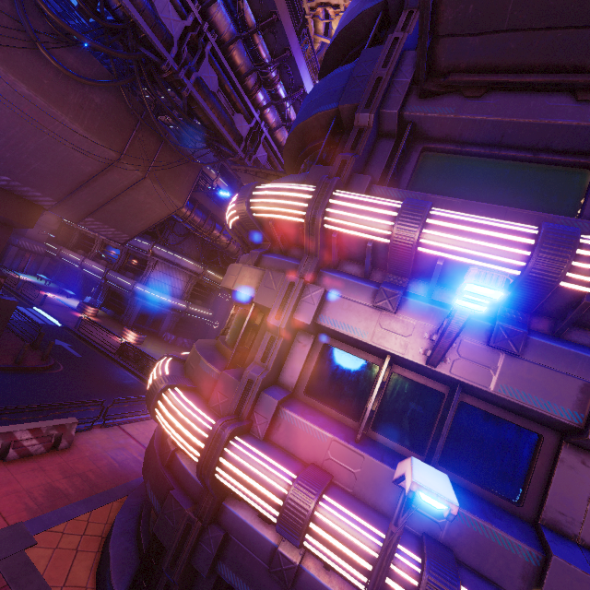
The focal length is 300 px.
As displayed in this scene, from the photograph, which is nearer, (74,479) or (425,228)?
(425,228)

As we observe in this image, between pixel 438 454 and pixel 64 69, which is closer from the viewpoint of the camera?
pixel 438 454

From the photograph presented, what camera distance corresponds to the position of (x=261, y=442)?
5.26m

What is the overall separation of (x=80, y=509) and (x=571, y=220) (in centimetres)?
1278

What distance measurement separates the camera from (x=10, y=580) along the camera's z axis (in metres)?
5.86

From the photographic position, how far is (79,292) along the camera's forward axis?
35906 millimetres

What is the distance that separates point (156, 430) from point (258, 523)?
3838 millimetres

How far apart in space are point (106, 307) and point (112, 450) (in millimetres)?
27483

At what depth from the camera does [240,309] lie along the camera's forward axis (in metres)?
8.12

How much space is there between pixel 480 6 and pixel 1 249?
1952 centimetres

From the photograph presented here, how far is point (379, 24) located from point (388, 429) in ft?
31.3

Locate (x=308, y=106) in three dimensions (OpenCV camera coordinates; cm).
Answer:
(35, -494, 773)

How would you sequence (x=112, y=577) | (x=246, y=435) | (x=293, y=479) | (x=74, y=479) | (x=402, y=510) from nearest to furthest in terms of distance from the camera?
(x=402, y=510) < (x=293, y=479) < (x=246, y=435) < (x=112, y=577) < (x=74, y=479)

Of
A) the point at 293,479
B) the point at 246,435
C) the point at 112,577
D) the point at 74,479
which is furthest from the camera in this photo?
the point at 74,479

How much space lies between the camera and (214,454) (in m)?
4.74

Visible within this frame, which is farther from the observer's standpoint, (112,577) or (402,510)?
(112,577)

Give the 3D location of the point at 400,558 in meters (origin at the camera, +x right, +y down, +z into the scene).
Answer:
(1.32, 3.30, 3.70)

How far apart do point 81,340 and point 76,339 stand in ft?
0.97

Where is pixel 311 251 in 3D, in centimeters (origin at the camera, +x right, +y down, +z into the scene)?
(31, -85, 572)

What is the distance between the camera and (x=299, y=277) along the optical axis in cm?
569

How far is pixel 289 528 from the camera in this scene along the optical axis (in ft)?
13.4

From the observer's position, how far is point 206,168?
39094mm

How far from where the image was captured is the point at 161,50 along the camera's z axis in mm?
10555
